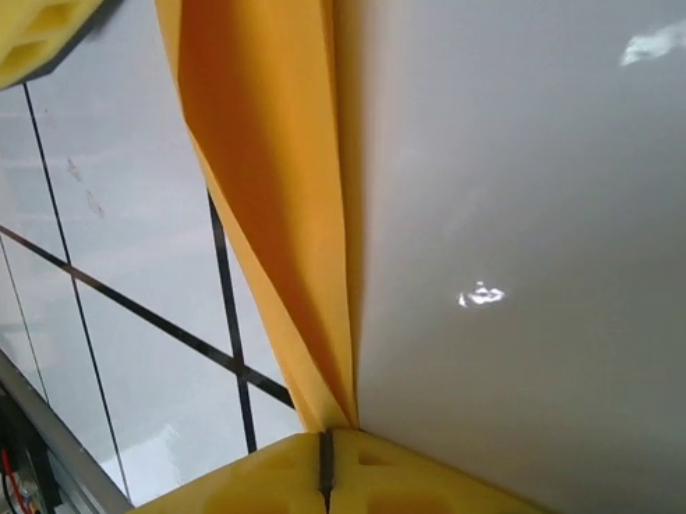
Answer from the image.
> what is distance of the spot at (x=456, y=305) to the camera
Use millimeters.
69 millimeters.
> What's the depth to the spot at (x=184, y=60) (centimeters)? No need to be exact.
8 centimeters.
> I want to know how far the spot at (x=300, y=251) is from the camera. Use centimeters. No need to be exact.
8 centimeters.
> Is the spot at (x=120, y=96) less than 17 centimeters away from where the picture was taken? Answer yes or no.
Yes.
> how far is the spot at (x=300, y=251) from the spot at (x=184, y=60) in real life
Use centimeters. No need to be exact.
3 centimeters.
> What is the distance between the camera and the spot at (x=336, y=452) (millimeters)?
81 millimeters.
